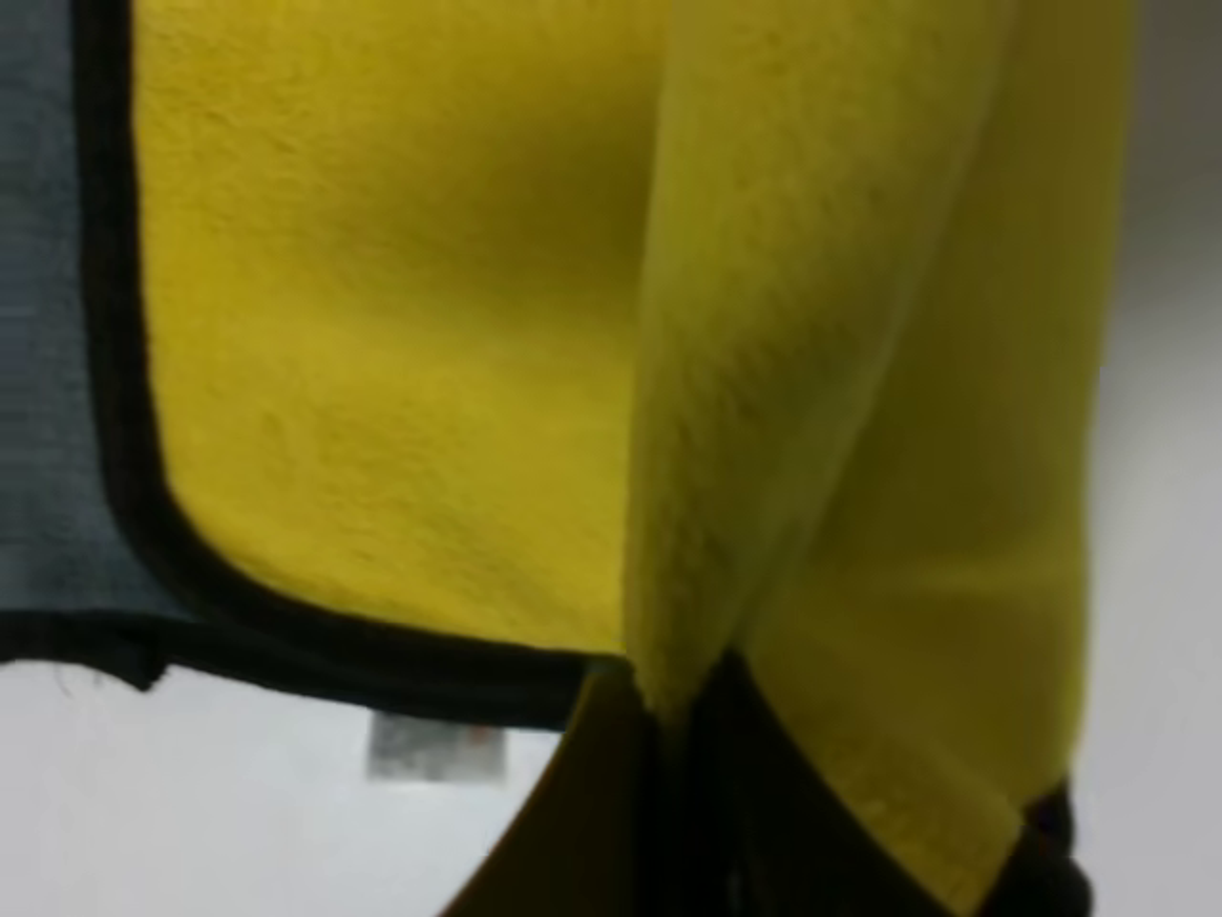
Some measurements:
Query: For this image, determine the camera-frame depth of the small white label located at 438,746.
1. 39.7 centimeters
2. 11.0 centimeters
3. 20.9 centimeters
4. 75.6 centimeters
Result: 3. 20.9 centimeters
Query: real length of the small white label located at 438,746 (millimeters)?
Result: 25 millimeters.
